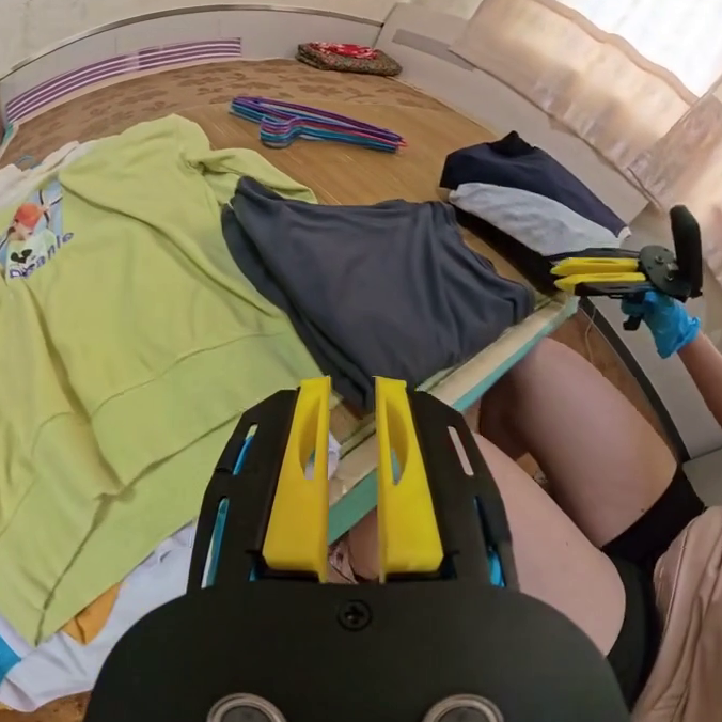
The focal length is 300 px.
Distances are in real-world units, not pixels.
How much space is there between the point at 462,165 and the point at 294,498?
618 millimetres

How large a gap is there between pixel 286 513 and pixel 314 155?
0.65 m

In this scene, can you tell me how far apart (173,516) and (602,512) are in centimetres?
44.0

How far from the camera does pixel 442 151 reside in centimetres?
74.3

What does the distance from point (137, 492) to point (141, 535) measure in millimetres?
33

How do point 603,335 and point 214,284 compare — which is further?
point 603,335

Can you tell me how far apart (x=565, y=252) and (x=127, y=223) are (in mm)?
591

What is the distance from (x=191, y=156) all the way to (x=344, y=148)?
37.3 cm

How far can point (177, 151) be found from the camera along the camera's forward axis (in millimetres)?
320

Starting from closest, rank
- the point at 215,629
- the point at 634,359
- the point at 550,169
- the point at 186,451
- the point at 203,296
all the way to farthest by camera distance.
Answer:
the point at 215,629 → the point at 186,451 → the point at 203,296 → the point at 550,169 → the point at 634,359

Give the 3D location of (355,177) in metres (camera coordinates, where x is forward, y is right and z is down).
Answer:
(0.507, -0.012, -0.344)

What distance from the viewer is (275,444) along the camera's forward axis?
0.09 meters

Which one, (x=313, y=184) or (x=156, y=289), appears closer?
(x=156, y=289)

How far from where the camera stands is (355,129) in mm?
566

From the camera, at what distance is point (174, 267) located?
0.25m

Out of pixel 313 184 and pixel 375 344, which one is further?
pixel 313 184

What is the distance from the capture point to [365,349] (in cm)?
25.3

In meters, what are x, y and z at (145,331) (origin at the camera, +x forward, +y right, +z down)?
(0.216, -0.182, -0.028)

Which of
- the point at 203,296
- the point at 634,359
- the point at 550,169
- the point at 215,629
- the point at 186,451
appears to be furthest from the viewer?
the point at 634,359

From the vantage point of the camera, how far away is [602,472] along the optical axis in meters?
0.26

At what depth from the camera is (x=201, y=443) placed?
209 mm

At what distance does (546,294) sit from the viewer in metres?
0.48

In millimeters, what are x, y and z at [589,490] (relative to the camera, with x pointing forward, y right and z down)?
(271, 271, 149)
